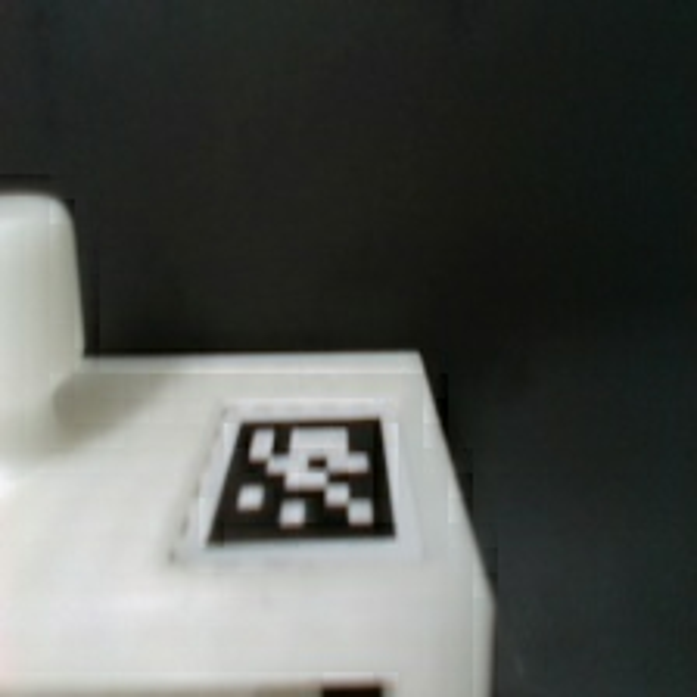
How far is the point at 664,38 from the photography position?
0.082 m

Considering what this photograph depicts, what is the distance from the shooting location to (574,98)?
0.083 metres

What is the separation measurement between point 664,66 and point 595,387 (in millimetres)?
33

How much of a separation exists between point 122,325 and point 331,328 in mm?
37

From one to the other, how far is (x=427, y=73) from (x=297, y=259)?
2.9 cm

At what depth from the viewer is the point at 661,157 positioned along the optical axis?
85 mm

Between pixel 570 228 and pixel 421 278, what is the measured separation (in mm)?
26

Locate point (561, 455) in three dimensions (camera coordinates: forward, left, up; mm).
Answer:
(93, -39, -12)

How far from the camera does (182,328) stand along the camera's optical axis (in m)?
0.089

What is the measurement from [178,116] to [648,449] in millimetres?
92

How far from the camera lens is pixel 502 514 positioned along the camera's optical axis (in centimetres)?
9.5

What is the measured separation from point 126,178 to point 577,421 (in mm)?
85

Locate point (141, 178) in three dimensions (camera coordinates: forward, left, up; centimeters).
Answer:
(8.4, 3.6, 1.6)

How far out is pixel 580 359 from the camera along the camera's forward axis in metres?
0.090

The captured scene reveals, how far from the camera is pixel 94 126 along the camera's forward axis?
0.083 metres

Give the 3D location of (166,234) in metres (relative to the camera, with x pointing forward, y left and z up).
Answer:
(0.086, 0.033, 0.011)

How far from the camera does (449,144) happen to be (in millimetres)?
84

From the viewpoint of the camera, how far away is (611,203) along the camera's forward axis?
0.086 metres
